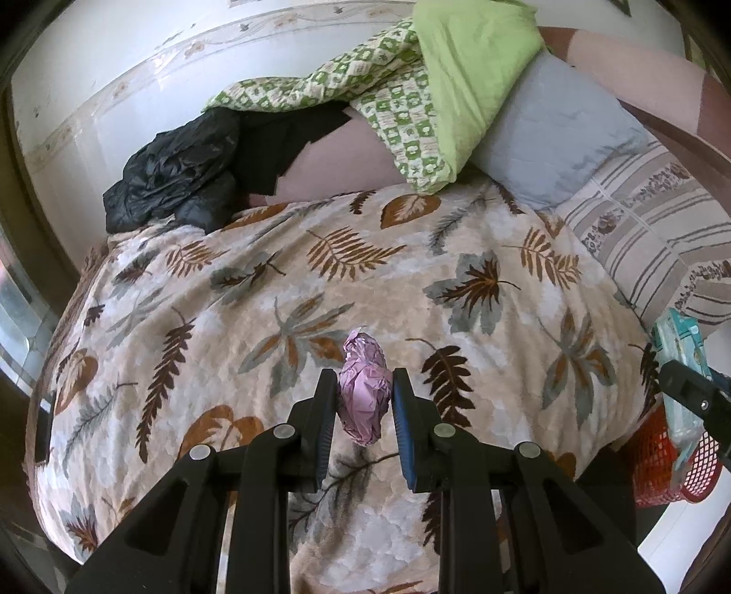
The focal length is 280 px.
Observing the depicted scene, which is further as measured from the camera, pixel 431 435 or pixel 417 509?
pixel 417 509

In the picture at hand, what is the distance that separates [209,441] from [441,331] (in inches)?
11.88

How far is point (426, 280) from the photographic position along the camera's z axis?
15.77 inches

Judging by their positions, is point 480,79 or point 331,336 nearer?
point 331,336

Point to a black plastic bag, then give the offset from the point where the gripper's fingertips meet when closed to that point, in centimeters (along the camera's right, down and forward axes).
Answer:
(173,177), offset (-45.3, -33.5, 37.6)

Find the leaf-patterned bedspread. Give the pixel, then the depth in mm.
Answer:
(274,283), 421 mm

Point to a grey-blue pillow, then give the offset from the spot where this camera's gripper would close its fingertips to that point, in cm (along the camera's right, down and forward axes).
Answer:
[552,133], offset (39.5, -39.4, 27.9)

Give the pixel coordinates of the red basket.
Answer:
[658,461]

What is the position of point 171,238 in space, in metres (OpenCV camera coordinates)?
(-0.465, -0.158, 0.549)

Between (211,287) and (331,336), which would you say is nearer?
(331,336)

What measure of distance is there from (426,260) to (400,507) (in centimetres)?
34.5

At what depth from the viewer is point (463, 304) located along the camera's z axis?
0.361 meters

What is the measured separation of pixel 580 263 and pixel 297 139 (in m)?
0.674

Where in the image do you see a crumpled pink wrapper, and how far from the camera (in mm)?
(365, 393), 105 mm

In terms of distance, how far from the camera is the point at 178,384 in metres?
0.302

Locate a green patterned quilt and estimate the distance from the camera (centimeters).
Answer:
[402, 114], 53.6 centimeters

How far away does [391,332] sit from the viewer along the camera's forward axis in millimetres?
342

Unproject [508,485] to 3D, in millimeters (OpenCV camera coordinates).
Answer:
(42, 53, 61)

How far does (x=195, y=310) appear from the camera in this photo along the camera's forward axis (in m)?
0.390

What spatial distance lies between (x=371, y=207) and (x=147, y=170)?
1.899ft

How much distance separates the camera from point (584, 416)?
0.742 ft

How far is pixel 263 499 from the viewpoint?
0.168 ft

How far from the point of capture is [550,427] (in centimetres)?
22.4
